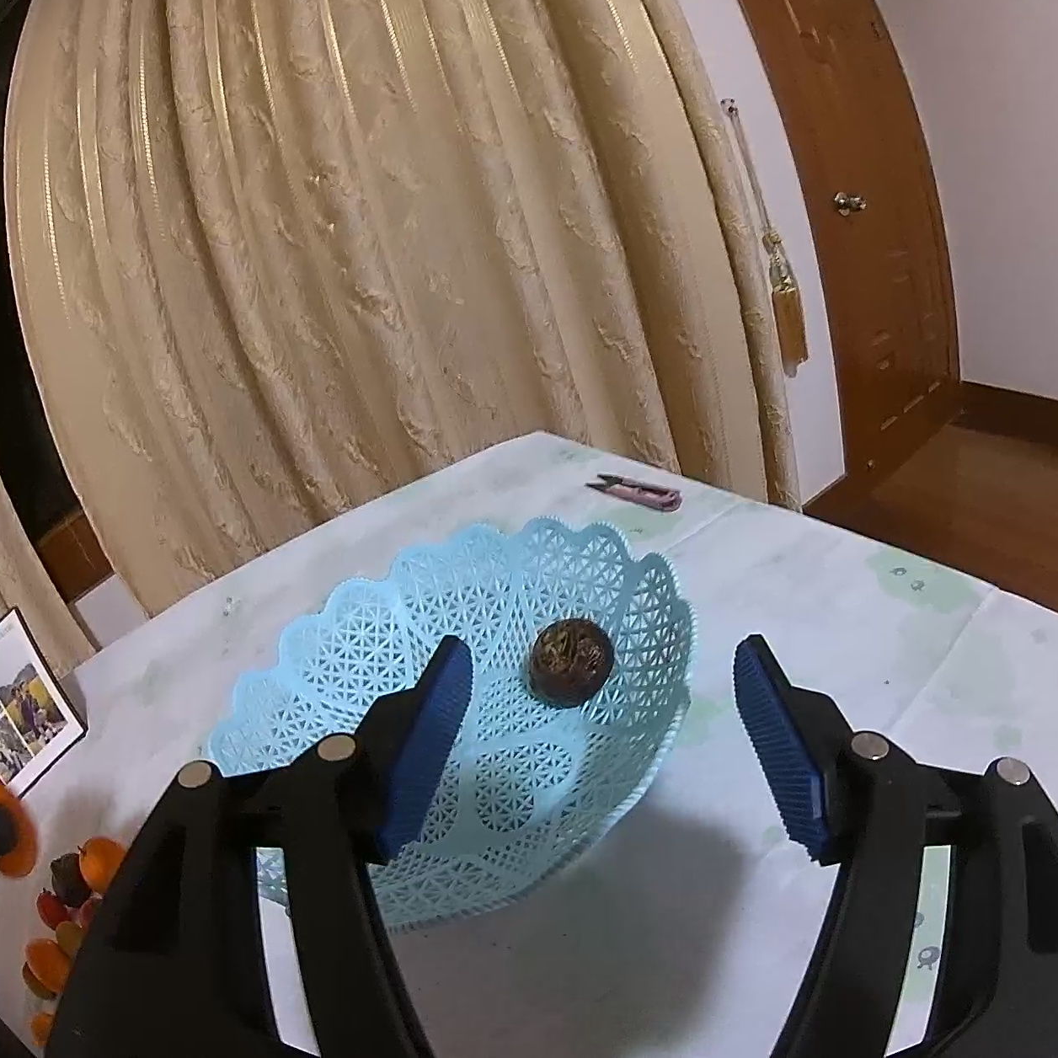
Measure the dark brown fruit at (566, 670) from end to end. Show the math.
Real size ≈ 4.0 cm
Opposite edges: (552, 705), (588, 620)
Size in pixels = sqrt((588 - 552)^2 + (705 - 620)^2) = 92 px
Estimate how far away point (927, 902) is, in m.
0.10
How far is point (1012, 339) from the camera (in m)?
1.52
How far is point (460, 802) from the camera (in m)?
0.18
